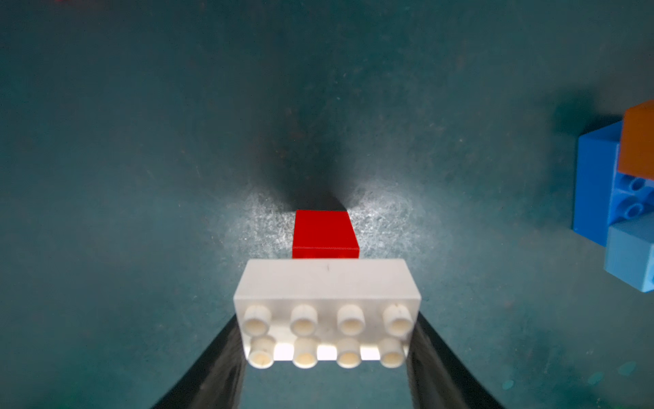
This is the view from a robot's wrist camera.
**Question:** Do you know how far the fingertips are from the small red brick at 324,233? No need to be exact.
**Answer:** 4 centimeters

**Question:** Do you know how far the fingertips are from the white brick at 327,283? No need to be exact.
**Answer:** 3 centimeters

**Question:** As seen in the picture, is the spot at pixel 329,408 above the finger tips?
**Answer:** no

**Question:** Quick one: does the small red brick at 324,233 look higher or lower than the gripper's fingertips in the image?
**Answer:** higher

